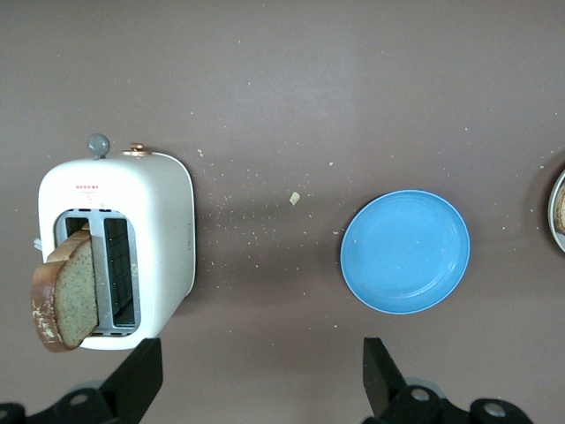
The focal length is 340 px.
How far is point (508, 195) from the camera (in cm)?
52.5
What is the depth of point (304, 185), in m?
0.520
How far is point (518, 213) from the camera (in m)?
0.531
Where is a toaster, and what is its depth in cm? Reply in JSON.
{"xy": [132, 230], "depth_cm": 36.7}
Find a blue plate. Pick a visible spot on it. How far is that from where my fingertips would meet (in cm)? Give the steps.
Where the fingertips would meet: at (263, 345), depth ≈ 16.4 cm
Blue plate: at (407, 252), depth ≈ 53.8 cm
Ahead = object depth - fingertip depth = 53.8 - 16.4 = 37.4 cm
Right of the fingertips ≈ 20.3 cm
Down from the fingertips ≈ -0.5 cm
Total distance = sqrt(ahead^2 + right^2 + down^2) = sqrt(37.4^2 + 20.3^2 + (-0.5)^2) = 42.6 cm
